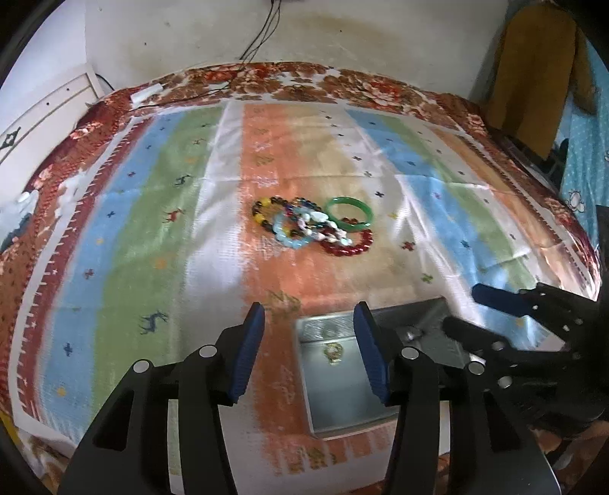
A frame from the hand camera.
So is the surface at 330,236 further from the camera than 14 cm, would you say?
Yes.
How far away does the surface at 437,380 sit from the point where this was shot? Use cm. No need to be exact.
6 cm.
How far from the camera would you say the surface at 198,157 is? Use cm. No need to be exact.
40 cm.
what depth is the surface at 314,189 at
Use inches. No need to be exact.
15 in.
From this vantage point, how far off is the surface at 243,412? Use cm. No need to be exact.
17 cm.
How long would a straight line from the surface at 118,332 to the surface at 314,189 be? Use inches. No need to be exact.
14 in.
